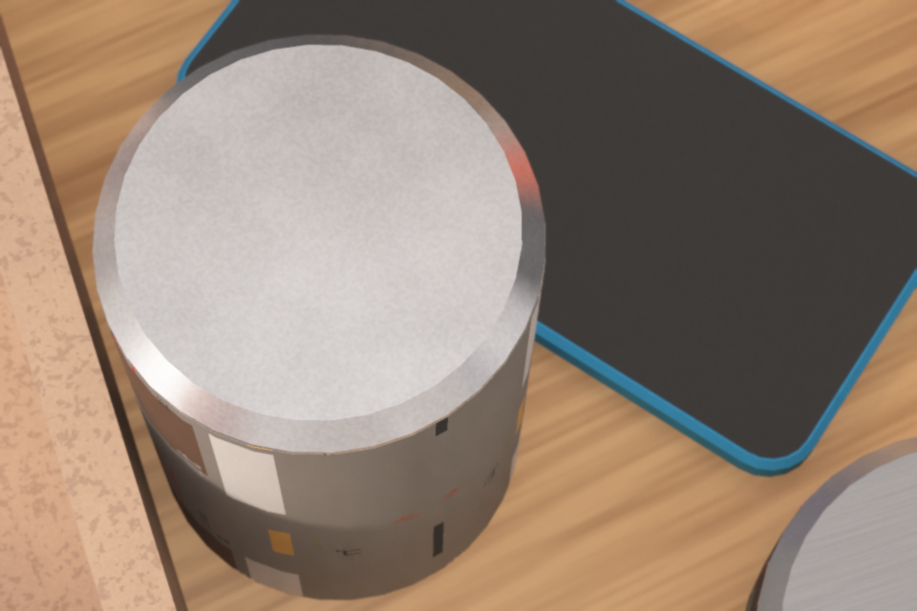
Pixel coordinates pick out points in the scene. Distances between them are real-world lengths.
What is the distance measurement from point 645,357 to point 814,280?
0.132ft

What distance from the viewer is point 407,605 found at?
451mm

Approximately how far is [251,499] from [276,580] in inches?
2.27

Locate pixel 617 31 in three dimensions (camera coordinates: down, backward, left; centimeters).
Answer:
(-6.0, -48.8, -3.5)

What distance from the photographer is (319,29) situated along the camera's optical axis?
48.7 centimetres

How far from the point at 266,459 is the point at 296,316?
0.024 m

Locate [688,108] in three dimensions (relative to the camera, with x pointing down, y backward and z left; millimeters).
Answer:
(-43, -482, -50)

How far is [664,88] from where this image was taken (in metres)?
0.484

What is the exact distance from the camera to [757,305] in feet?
1.529

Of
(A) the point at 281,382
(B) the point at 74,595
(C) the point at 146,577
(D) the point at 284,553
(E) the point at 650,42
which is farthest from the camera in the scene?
(E) the point at 650,42

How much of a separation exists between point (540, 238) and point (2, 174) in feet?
0.339

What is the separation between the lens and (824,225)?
0.473m

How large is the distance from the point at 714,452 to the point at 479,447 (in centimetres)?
8.8

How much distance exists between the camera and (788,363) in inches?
18.17

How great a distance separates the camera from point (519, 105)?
482 millimetres

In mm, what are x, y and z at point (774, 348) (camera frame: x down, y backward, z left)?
(9, -463, -66)

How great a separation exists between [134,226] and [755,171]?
165mm

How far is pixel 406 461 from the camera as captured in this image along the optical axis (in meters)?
0.366

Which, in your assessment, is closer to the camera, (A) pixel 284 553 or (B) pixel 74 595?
(A) pixel 284 553

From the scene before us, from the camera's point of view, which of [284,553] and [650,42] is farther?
[650,42]

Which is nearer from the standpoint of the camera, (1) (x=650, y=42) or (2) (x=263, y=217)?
(2) (x=263, y=217)

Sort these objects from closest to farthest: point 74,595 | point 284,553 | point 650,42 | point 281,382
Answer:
1. point 281,382
2. point 284,553
3. point 74,595
4. point 650,42

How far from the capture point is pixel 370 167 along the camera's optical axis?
1.195 ft
